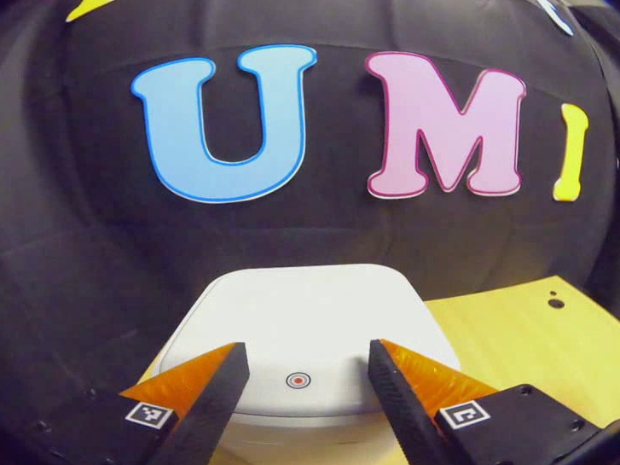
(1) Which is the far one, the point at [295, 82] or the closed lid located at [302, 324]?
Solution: point at [295, 82]
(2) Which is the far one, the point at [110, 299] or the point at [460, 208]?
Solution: point at [110, 299]
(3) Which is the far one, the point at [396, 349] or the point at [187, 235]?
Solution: point at [187, 235]
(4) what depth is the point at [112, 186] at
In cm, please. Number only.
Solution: 45.0
